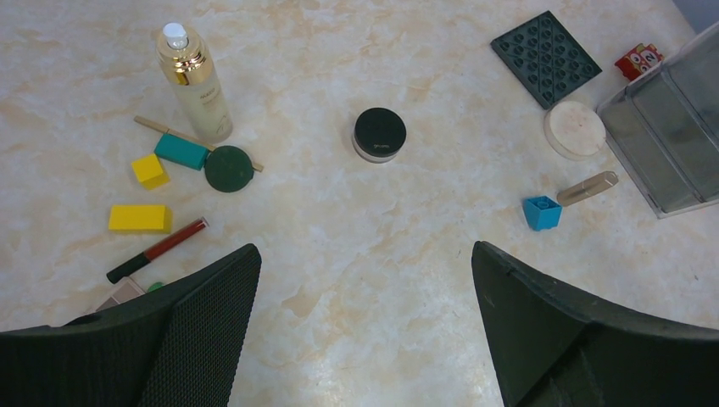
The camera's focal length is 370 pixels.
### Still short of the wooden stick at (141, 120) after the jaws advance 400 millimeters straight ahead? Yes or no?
No

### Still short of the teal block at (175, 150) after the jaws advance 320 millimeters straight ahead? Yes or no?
No

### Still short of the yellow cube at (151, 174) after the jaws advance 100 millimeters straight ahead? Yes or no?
Yes

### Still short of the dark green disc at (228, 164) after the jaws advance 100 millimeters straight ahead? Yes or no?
Yes

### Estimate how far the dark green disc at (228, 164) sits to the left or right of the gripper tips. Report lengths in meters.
Close to 0.15 meters to the left.

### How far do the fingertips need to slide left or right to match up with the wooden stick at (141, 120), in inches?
Probably 10 inches to the left.

